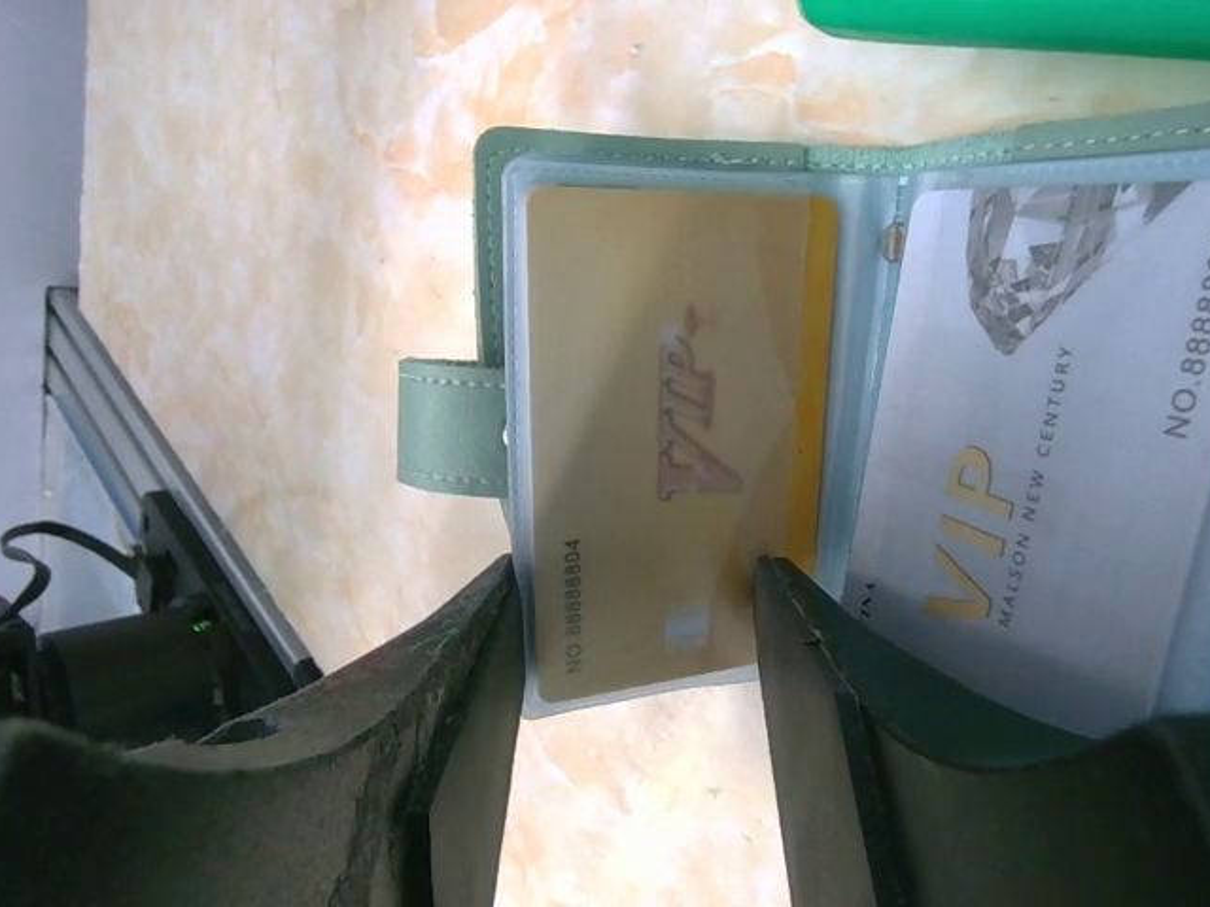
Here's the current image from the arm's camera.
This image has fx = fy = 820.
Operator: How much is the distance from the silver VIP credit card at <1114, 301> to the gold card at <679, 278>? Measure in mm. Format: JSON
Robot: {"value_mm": 61}
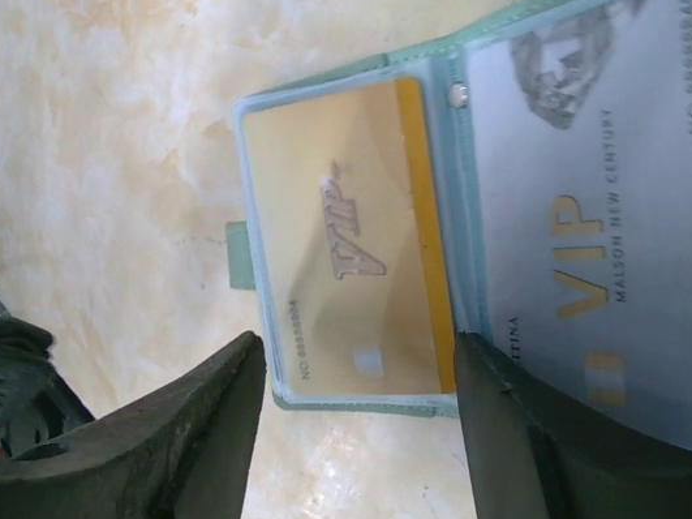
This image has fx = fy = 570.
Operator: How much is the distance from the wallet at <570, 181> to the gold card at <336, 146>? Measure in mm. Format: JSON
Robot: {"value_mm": 65}
